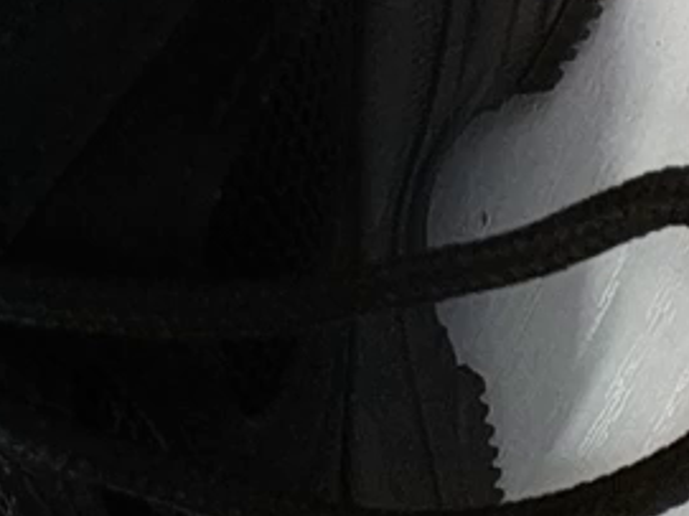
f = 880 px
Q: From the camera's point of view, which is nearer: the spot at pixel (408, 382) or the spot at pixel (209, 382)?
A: spot at pixel (209, 382)
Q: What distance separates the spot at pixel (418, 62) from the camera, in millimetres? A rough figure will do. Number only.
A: 88
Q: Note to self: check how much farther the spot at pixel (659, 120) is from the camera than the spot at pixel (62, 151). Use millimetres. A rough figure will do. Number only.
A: 39
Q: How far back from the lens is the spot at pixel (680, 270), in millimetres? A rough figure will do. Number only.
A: 106
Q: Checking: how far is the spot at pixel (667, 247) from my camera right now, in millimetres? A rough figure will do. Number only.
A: 107
